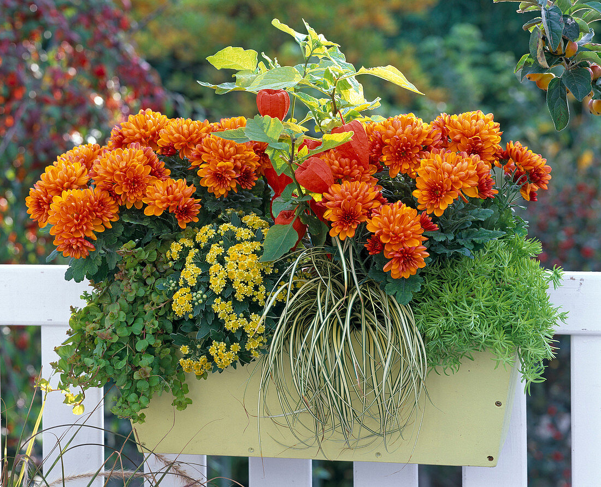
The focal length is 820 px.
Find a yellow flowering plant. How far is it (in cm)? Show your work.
Location: (221, 293)
Endpoints: (214, 370), (228, 211)
Span in the image = √((228 - 214)² + (370 - 211)²) = 160 px
Real span ≈ 24.0 cm
Depth = focal length · real span / span in the image = 820 · 24.0 / 160 = 123.0 cm
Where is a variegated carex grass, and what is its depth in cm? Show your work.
Location: (341, 355)
Endpoints: (319, 247), (359, 445)
Span in the image = √((359 - 319)² + (445 - 247)²) = 202 px
Real span ≈ 30.2 cm
Depth = focal length · real span / span in the image = 820 · 30.2 / 202 = 122.6 cm
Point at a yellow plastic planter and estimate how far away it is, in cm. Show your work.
Location: (440, 434)
Endpoints: (133, 425), (509, 416)
Span in the image = √((509 - 133)² + (425 - 416)²) = 376 px
Real span ≈ 58.1 cm
Depth = focal length · real span / span in the image = 820 · 58.1 / 376 = 126.7 cm
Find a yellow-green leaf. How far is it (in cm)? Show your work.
Location: (390, 76)
Endpoints: (361, 66), (423, 94)
Span in the image = √((423 - 361)² + (94 - 66)²) = 68 px
Real span ≈ 10.1 cm
Depth = focal length · real span / span in the image = 820 · 10.1 / 68 = 121.8 cm
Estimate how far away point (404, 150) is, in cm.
121.8
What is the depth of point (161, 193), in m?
1.23
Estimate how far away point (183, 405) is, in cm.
128.0
